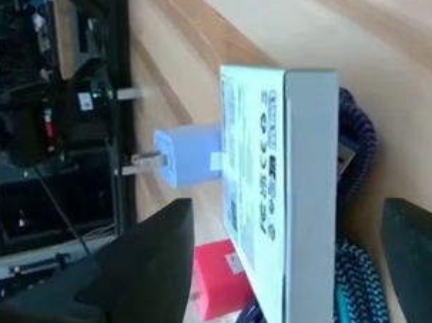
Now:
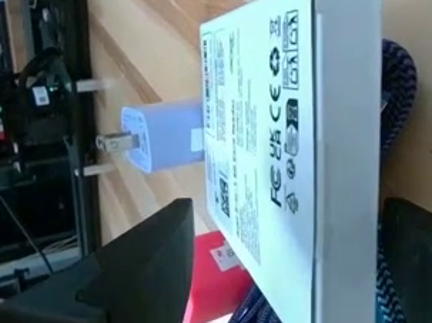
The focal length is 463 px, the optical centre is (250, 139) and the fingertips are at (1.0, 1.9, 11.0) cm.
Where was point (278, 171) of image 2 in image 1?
[264, 206]
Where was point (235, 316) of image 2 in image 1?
[244, 312]
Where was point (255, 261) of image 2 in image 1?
[252, 270]
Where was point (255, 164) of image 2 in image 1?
[252, 196]
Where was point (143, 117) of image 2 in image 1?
[170, 141]
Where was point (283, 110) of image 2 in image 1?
[267, 161]
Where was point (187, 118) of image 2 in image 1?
[208, 143]
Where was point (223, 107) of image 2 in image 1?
[233, 142]
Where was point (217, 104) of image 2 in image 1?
[230, 138]
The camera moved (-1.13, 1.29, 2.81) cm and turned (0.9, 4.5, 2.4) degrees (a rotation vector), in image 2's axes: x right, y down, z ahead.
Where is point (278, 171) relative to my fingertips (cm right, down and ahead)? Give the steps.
In image 1: (264, 206)
Lens distortion: small
Without the rotation = (264, 206) rotated by (-0.9, -4.5, -2.4) degrees = (231, 214)
Shift in x = 231 - 278 = -47 px
Pixels from centre = 231 - 250 = -19 px
Depth = (focal length · move right - pixels from centre · move ahead) / shift = (463 · (-1.13) - (-19) · 2.81) / (-47) = (-523.19 - (-53.39)) / (-47) = -469.8 / (-47) = 10.0 cm
Right of the camera = (x - centre x) · depth / focal length = (278 - 250) · 10.0 / 463 = 0.6 cm
Down from the camera = (y - centre y) · depth / focal length = (171 - 139) · 10.0 / 463 = 0.7 cm
Offset = (right, down, depth) - fingertips = (0.6, 0.7, 10.0) - (1.0, 1.9, 11.0) = (-0.4, -1.2, -1.0) cm
Is that point where the fingertips would close? maybe
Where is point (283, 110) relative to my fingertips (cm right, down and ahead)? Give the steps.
In image 1: (267, 161)
Lens distortion: small
Without the rotation = (267, 161) rotated by (-0.9, -4.5, -2.4) degrees = (232, 168)
Shift in y = 168 - 110 = 58 px
Pixels from centre = 168 - 139 = 29 px
Depth = (focal length · move down - pixels from centre · move ahead) / shift = (463 · 1.29 - 29 · 2.81) / 58 = (597.27 - 81.49) / 58 = 515.78 / 58 = 8.9 cm
Right of the camera = (x - centre x) · depth / focal length = (283 - 250) · 8.9 / 463 = 0.6 cm
Down from the camera = (y - centre y) · depth / focal length = (110 - 139) · 8.9 / 463 = -0.6 cm
Offset = (right, down, depth) - fingertips = (0.6, -0.6, 8.9) - (1.0, 1.9, 11.0) = (-0.4, -2.5, -2.1) cm
Is that point where the fingertips would close? no
